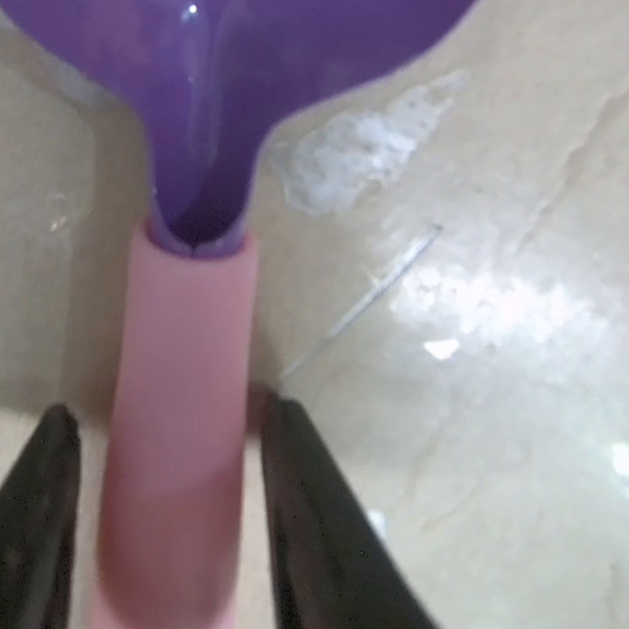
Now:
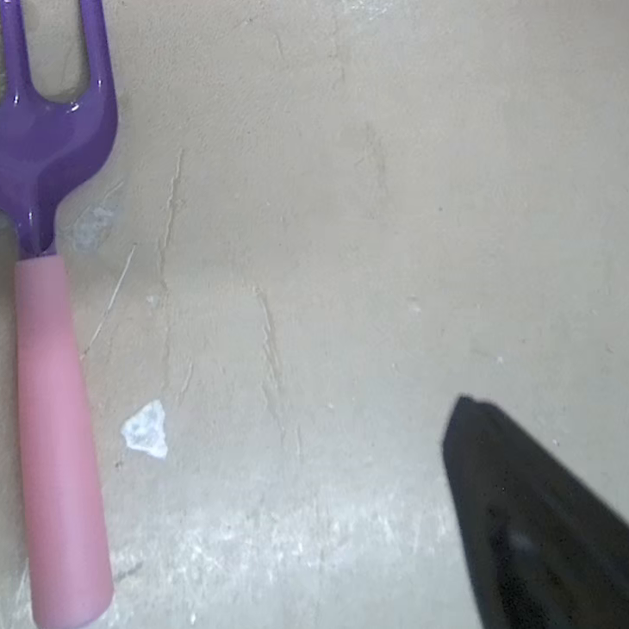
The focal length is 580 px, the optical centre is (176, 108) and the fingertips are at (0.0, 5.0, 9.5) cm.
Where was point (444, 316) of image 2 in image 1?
out of view
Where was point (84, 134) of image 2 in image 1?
out of view
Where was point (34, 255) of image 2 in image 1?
[184, 250]
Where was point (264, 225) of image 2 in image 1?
out of view
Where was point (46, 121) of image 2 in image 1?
out of view
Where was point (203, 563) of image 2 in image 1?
out of view
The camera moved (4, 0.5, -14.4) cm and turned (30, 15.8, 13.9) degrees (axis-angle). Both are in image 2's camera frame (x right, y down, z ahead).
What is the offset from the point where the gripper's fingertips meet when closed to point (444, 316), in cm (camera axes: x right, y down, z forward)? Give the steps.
In image 1: out of view, so can't triangulate
Depth ≈ 23.4 cm
Right of the camera ≈ 10.9 cm
Down from the camera ≈ 7.9 cm
Offset = (right, down, depth) - fingertips = (10.9, 7.9, 23.4) - (0.0, 5.0, 9.5) = (10.9, 2.9, 13.9) cm
Between the fingers? no
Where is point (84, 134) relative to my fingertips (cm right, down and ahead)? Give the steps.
In image 1: out of view, so can't triangulate
Depth ≈ 21.9 cm
Right of the camera = (x - centre x) * depth / focal length = (84 - 176) * 21.9 / 580 = -3.5 cm
Down from the camera = (y - centre y) * depth / focal length = (134 - 108) * 21.9 / 580 = 1.0 cm
Offset = (right, down, depth) - fingertips = (-3.5, 1.0, 21.9) - (0.0, 5.0, 9.5) = (-3.5, -4.0, 12.4) cm
Between the fingers? no
